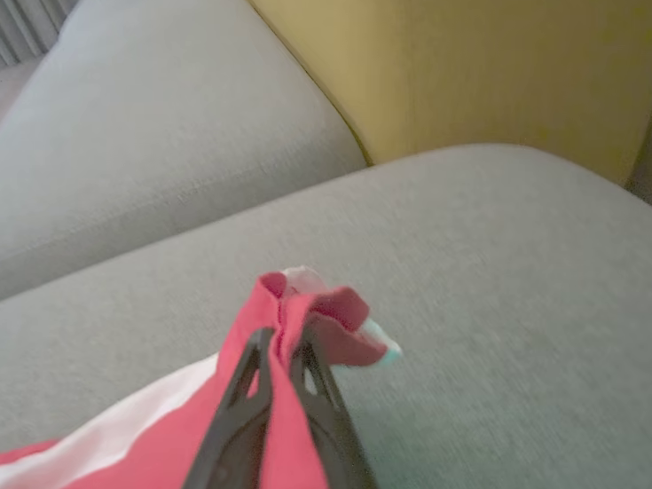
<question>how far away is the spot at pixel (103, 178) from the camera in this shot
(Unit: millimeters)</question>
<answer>roughly 477 millimeters</answer>
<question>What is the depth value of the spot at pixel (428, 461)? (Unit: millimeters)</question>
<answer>roughly 167 millimeters</answer>
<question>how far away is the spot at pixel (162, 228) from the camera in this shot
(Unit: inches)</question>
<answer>roughly 18.1 inches</answer>
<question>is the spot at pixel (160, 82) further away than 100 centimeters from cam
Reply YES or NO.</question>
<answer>NO</answer>
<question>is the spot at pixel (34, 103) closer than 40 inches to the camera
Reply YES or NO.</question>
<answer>YES</answer>
